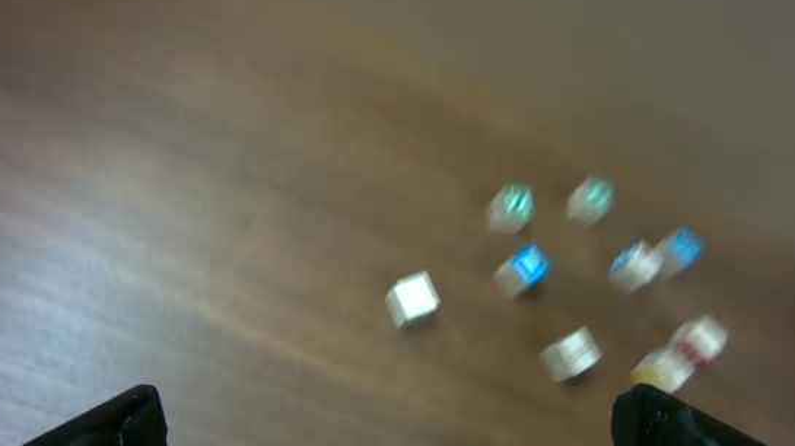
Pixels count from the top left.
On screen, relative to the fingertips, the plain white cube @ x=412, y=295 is higher.
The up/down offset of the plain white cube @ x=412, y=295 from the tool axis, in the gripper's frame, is 6 in down.
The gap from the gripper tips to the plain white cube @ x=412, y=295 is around 12 in.
